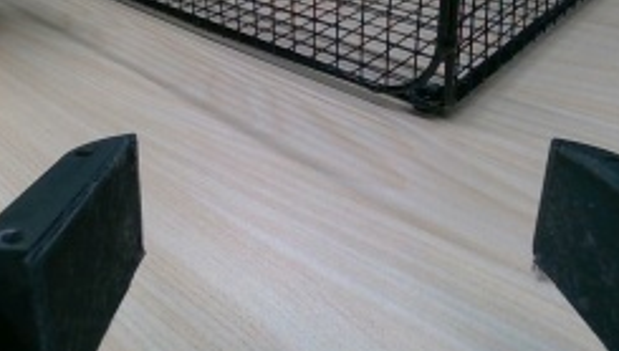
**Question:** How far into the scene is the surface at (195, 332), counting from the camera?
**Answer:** 16 centimetres.

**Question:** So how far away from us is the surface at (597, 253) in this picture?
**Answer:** 9 centimetres.

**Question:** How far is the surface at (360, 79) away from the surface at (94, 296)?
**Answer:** 19 centimetres.

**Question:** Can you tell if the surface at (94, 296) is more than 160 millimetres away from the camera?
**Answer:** No.

